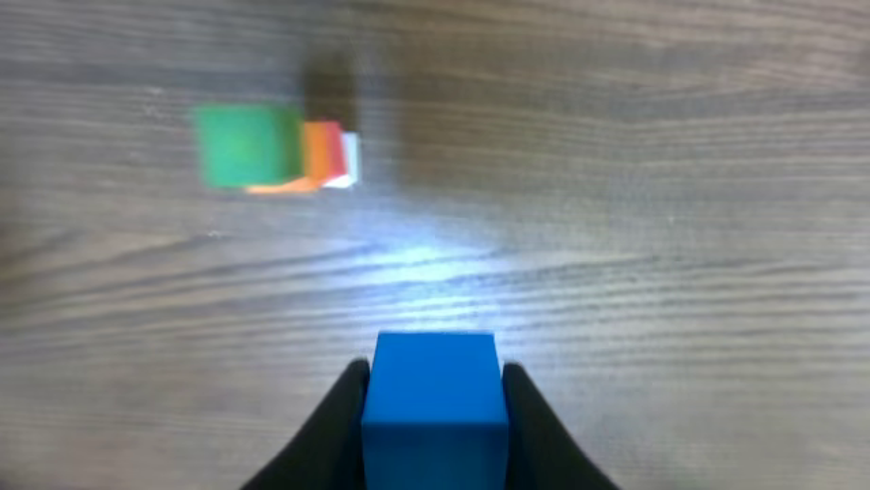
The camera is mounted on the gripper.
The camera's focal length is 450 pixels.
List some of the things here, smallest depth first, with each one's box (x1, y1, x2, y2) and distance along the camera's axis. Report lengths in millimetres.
orange block: [246, 121, 336, 195], 185 mm
white block: [325, 132, 360, 188], 227 mm

